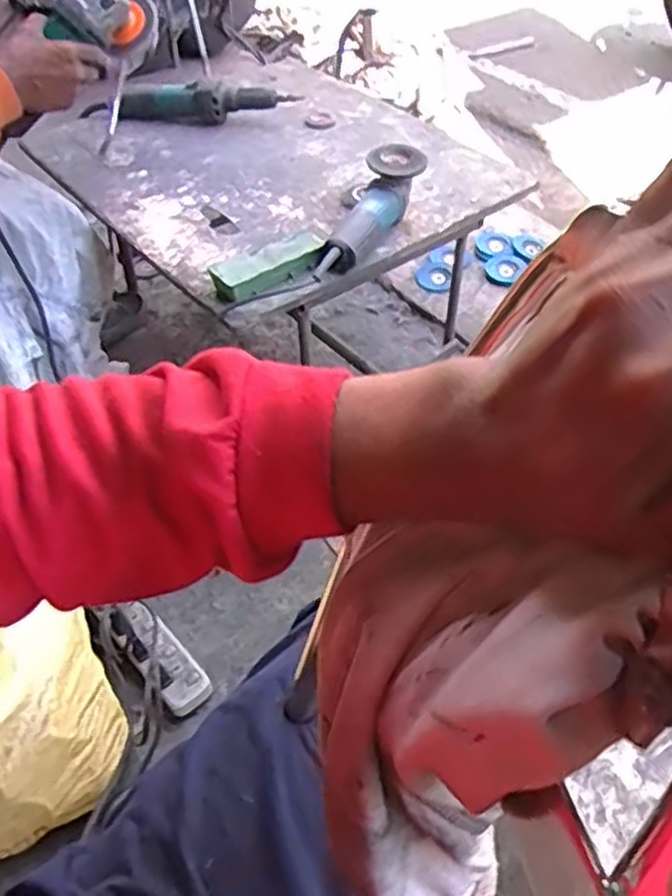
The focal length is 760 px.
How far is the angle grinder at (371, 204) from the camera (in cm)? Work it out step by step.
Edge pixels: (403, 143), (343, 274)
True size ~ 23.3 cm
Size in the image = sqrt((403 - 343)**2 + (274 - 143)**2) = 144 px
Distance from the camera = focal length * true size / size in the image = 760 * 23.3 / 144 = 123.0 cm
